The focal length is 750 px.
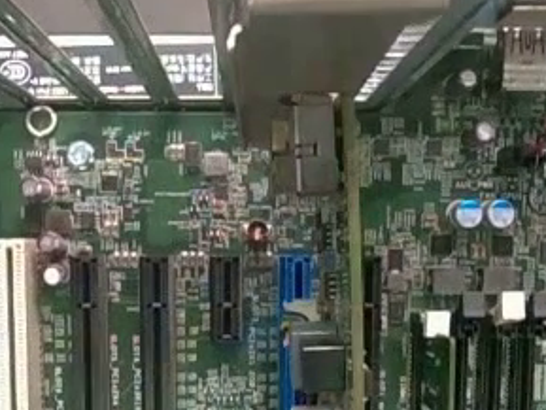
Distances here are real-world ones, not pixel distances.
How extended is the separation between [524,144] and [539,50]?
0.029 m

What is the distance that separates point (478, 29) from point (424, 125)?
35 mm

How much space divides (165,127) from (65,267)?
0.050 metres

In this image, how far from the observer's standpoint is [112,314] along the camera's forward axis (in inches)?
8.64

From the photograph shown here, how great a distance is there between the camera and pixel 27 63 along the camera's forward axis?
0.175 m

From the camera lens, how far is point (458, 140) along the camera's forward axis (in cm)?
22.6

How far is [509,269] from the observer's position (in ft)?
0.726

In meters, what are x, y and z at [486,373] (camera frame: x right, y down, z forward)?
(0.064, 0.050, 0.220)

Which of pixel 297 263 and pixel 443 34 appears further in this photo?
pixel 297 263

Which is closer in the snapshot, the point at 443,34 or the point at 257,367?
the point at 443,34

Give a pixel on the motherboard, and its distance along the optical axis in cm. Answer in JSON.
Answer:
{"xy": [129, 191], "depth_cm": 22.2}

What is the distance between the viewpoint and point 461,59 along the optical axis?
0.222 metres

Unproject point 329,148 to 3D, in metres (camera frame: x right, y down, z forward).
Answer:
(0.010, -0.009, 0.130)

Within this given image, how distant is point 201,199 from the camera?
0.731 ft

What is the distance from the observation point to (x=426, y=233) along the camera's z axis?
0.737 ft

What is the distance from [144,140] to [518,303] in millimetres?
117

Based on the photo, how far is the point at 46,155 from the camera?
222mm

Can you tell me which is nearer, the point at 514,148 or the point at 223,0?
the point at 223,0
